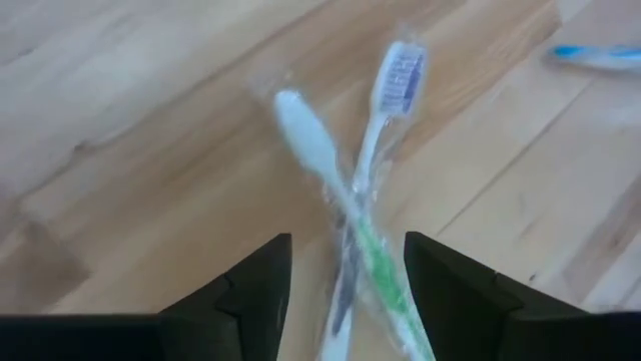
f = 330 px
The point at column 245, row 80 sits 0.122 m from the camera.
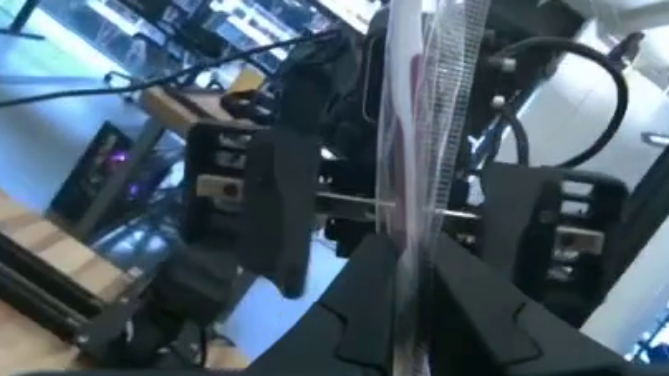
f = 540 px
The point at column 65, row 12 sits 4.331 m from the camera.
